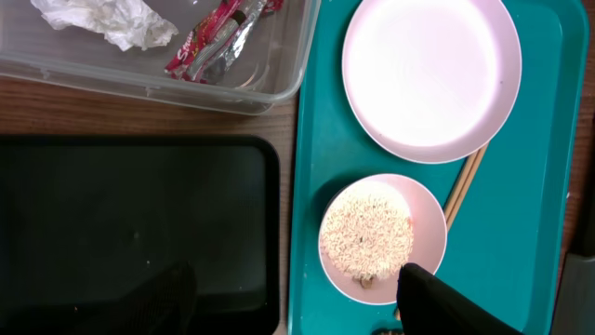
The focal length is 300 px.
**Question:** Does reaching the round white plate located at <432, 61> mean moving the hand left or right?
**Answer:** Right.

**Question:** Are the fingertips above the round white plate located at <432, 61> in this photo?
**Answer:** No.

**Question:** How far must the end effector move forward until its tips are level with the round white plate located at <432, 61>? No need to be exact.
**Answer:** 26 centimetres.

